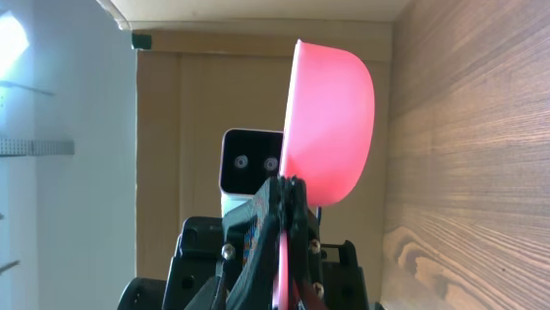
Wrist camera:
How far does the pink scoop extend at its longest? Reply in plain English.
Probably 6.1 cm.
